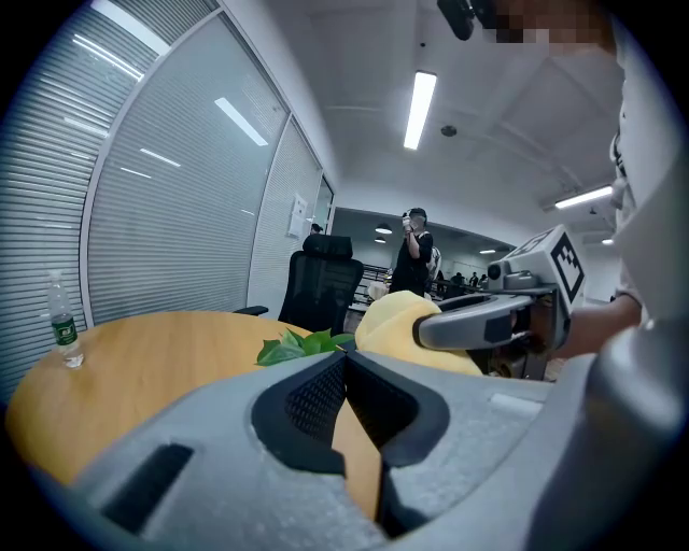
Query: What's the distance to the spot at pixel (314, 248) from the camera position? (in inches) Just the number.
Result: 44.5
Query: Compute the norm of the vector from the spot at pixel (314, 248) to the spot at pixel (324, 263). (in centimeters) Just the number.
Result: 13.3
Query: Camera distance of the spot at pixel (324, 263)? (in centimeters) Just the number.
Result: 110.9
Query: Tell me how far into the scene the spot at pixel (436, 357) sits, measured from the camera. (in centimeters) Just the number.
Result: 10.6
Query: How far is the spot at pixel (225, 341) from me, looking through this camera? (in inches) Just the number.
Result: 18.3
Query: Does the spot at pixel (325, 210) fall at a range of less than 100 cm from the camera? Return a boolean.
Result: False
